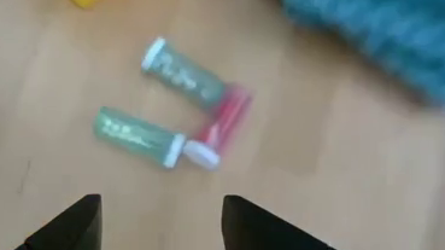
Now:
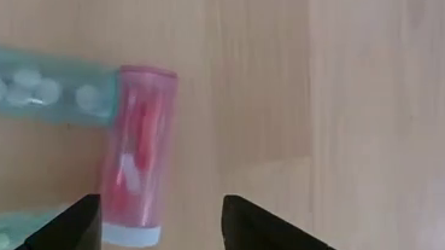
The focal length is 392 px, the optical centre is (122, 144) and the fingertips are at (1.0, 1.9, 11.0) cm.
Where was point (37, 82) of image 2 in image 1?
[187, 78]
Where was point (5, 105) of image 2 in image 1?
[171, 79]
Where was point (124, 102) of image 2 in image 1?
[223, 99]
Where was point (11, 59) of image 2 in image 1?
[183, 61]
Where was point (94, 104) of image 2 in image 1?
[208, 96]
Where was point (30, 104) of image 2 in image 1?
[181, 84]
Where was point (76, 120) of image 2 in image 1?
[196, 102]
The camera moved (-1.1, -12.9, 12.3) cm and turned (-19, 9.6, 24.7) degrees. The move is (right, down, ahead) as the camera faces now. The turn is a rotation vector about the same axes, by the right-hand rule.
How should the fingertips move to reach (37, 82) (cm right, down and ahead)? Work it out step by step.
In image 1: (187, 78)
Lens distortion: small
Without the rotation = (187, 78) rotated by (19, -9.6, -24.7) degrees = (59, -74)
Shift in y = -74 - 82 = -156 px
Pixels from centre = -74 - 144 = -218 px
Depth = (focal length * move down - pixels from centre * move ahead) / shift = (392 * (-12.9) - (-218) * 12.3) / (-156) = (-5056.8 - (-2681.4)) / (-156) = -2375.4 / (-156) = 15.2 cm
Right of the camera = (x - centre x) * depth / focal length = (37 - 122) * 15.2 / 392 = -3.3 cm
Down from the camera = (y - centre y) * depth / focal length = (82 - 144) * 15.2 / 392 = -2.4 cm
Offset = (right, down, depth) - fingertips = (-3.3, -2.4, 15.2) - (1.0, 1.9, 11.0) = (-4.3, -4.3, 4.2) cm
Between the fingers? no
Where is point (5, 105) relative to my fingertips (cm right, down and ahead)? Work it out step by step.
In image 1: (171, 79)
Lens distortion: small
Without the rotation = (171, 79) rotated by (19, -9.6, -24.7) degrees = (43, -66)
Shift in y = -66 - 105 = -171 px
Pixels from centre = -66 - 144 = -210 px
Depth = (focal length * move down - pixels from centre * move ahead) / shift = (392 * (-12.9) - (-210) * 12.3) / (-171) = (-5056.8 - (-2583)) / (-171) = -2473.8 / (-171) = 14.5 cm
Right of the camera = (x - centre x) * depth / focal length = (5 - 122) * 14.5 / 392 = -4.3 cm
Down from the camera = (y - centre y) * depth / focal length = (105 - 144) * 14.5 / 392 = -1.4 cm
Offset = (right, down, depth) - fingertips = (-4.3, -1.4, 14.5) - (1.0, 1.9, 11.0) = (-5.3, -3.3, 3.5) cm
Between the fingers? no
